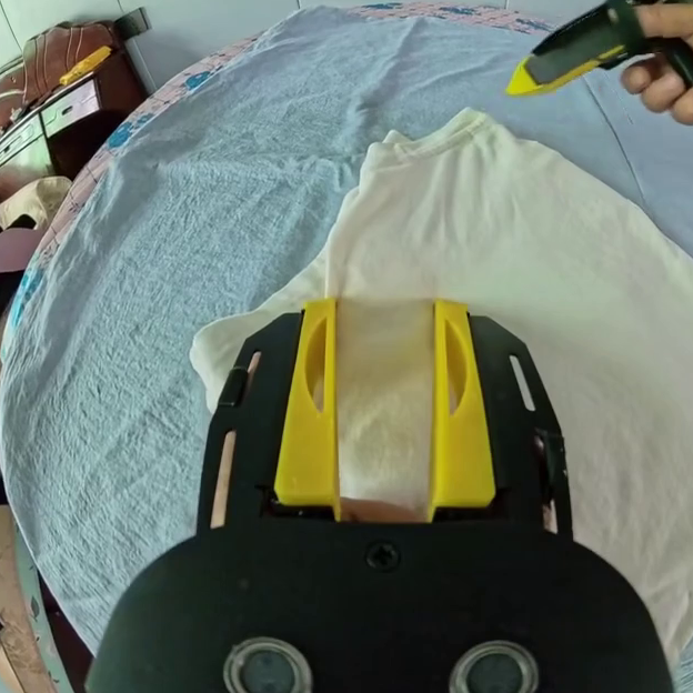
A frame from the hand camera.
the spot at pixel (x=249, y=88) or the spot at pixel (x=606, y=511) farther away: The spot at pixel (x=249, y=88).
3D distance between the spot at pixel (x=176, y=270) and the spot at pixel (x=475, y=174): 28.0 cm.
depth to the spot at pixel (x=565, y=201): 20.4 cm.
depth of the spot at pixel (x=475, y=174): 22.0 cm.
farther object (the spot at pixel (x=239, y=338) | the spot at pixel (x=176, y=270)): The spot at pixel (x=176, y=270).
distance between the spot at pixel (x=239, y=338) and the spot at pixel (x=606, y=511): 24.9 cm.
